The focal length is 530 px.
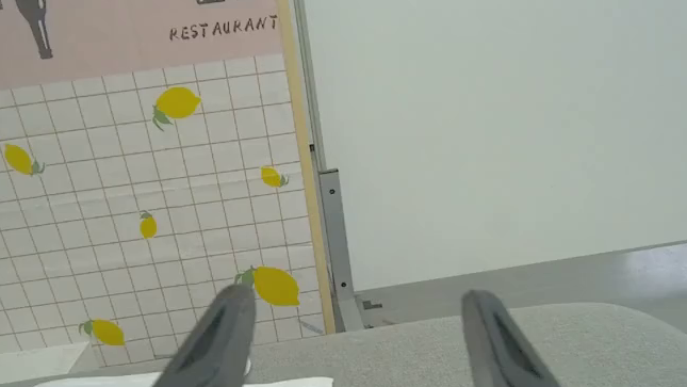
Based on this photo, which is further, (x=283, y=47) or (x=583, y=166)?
(x=583, y=166)

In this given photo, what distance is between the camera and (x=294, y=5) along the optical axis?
0.927 meters

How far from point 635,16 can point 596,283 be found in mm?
616

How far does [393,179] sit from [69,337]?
2.376 ft

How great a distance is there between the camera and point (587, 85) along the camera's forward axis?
1120 millimetres

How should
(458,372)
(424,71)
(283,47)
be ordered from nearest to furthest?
(458,372) < (283,47) < (424,71)

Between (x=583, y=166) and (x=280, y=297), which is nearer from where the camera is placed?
(x=280, y=297)

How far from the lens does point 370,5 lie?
103.6 cm

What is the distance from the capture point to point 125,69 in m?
0.865

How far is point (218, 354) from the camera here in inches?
3.23

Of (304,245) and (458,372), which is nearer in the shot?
(458,372)

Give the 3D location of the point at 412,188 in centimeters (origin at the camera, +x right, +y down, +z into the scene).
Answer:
(14.9, -0.9, 113.8)

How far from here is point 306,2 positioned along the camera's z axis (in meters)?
1.021

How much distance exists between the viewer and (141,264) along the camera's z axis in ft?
3.113

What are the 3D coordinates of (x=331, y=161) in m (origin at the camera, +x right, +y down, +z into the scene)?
(-0.025, -0.064, 1.103)

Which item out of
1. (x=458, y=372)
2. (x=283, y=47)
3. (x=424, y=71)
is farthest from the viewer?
(x=424, y=71)

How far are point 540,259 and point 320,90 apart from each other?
2.102ft

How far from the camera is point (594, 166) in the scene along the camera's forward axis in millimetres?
1168

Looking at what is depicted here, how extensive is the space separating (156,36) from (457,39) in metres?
0.566

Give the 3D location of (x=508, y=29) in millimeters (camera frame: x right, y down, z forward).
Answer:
(326, -321, 1073)

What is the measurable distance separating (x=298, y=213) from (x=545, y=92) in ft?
1.910

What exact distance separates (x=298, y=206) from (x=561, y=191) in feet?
2.012

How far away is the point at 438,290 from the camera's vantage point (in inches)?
47.65
